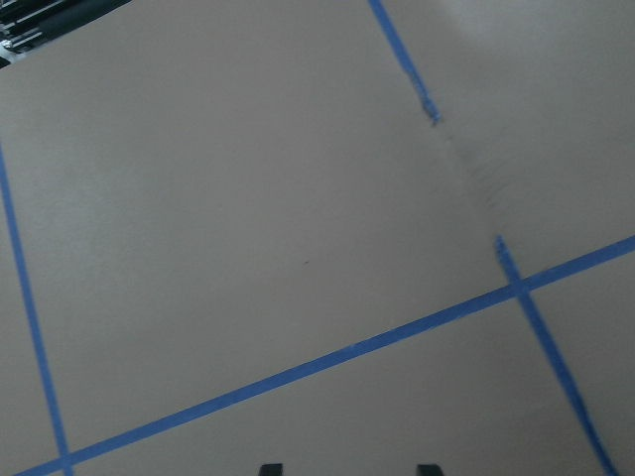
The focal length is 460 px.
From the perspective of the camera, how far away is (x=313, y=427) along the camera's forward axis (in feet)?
1.176

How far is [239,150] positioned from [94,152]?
0.150 m

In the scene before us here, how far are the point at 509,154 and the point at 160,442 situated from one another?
36.8 cm

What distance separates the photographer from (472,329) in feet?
1.136

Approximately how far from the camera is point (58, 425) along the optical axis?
0.404 metres

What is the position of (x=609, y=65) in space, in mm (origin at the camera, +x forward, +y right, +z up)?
(359, 228, 137)

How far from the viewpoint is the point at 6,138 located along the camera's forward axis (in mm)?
475

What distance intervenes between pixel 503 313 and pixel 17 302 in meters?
0.433

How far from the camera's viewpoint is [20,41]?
1.800 ft

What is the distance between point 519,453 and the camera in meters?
0.325

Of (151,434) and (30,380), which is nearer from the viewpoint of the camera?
(151,434)

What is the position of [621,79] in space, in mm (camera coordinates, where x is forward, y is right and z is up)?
(356, 235, 125)

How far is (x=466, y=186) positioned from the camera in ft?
1.202

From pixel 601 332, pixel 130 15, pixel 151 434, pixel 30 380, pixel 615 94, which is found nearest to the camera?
pixel 601 332

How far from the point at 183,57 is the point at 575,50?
0.347 m

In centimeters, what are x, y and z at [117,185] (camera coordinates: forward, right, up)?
(43.6, -18.9, 5.2)

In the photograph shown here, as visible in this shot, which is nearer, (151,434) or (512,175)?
(512,175)

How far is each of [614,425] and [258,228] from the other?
302 millimetres

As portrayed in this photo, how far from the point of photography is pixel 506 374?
0.336 m

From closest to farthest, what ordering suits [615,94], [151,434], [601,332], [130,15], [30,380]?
[601,332] → [615,94] → [151,434] → [30,380] → [130,15]

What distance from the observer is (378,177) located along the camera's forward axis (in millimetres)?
383

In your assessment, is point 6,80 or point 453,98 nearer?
point 453,98

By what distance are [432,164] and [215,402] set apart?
263mm
